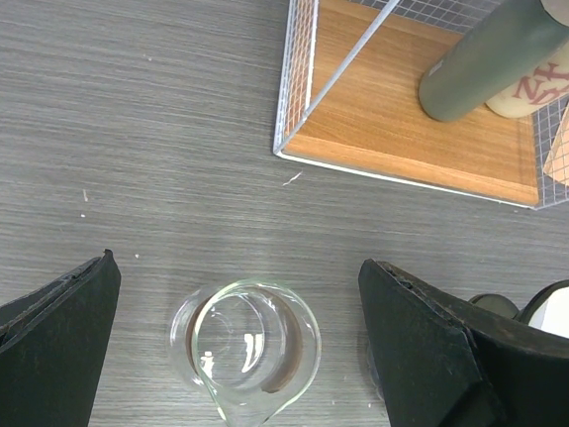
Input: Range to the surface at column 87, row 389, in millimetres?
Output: 115 millimetres
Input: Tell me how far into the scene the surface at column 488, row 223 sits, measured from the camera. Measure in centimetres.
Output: 46.9 centimetres
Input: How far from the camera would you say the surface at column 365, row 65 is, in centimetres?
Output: 45.6 centimetres
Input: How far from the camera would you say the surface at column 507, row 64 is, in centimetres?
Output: 37.3 centimetres
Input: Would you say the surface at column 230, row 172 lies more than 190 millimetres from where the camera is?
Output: yes
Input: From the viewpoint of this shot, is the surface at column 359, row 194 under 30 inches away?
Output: yes
